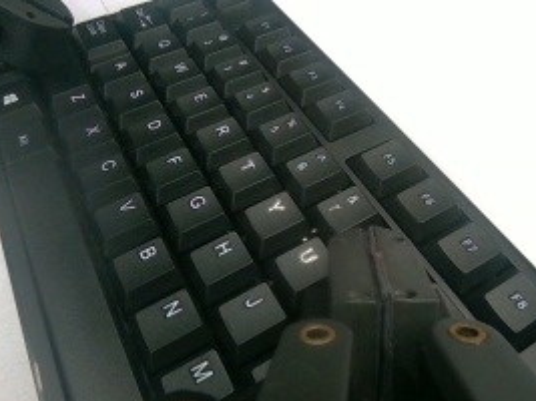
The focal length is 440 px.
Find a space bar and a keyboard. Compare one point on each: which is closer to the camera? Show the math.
Space bar: pixel (101, 387), depth: about 10.3 cm
Keyboard: pixel (187, 157), depth: about 14.0 cm
Depths: 10.3 < 14.0
Answer: space bar
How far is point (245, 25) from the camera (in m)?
0.18
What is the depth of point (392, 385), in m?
0.08
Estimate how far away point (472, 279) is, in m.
0.12
